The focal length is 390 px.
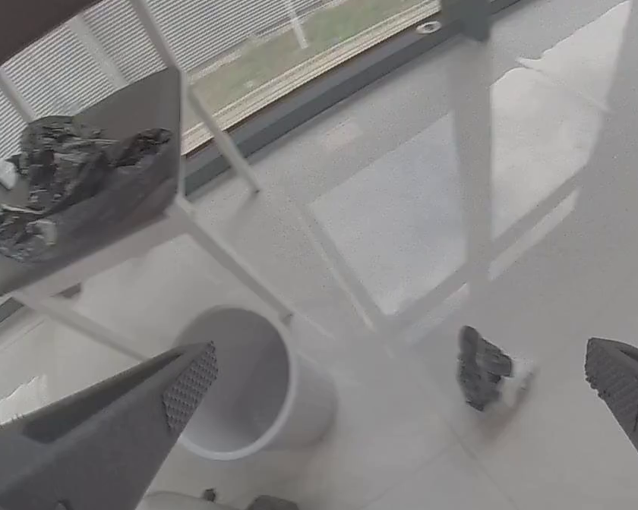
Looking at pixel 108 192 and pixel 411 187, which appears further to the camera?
pixel 411 187

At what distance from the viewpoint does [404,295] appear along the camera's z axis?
2.560ft

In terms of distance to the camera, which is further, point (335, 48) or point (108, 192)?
point (335, 48)

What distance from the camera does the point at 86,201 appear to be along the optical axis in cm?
48.6

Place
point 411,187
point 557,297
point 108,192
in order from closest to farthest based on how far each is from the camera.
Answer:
point 108,192 < point 557,297 < point 411,187

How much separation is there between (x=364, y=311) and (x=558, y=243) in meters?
0.417

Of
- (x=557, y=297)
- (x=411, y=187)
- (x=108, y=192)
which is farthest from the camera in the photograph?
(x=411, y=187)

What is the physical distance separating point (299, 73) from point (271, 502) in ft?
3.338

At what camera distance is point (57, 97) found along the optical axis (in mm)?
760

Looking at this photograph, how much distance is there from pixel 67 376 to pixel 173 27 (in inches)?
35.98

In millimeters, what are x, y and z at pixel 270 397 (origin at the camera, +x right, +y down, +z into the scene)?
(-98, 274, 772)

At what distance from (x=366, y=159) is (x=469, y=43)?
0.554 meters

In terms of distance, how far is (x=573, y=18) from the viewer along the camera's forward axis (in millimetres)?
957

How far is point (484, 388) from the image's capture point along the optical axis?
0.521 m

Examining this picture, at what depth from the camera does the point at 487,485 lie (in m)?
0.588

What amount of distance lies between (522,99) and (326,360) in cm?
80.3

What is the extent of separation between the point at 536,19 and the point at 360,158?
2.652 ft

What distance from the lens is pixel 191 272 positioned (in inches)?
38.98

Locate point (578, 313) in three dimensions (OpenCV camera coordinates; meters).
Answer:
(0.466, 0.131, 0.635)

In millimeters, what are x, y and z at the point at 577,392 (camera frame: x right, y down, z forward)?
(425, 261, 586)

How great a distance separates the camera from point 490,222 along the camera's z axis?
0.778m

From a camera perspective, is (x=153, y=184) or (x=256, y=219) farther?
(x=256, y=219)

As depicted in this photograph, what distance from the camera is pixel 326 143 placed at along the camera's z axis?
40.93 inches
